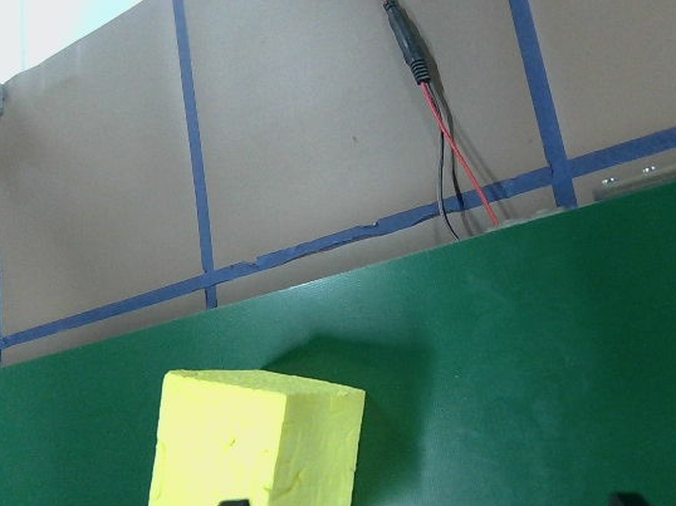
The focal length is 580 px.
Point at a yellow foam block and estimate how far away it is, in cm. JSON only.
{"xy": [264, 437], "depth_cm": 21.2}
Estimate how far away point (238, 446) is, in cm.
21.6
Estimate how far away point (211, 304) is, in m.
0.394
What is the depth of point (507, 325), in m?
0.238
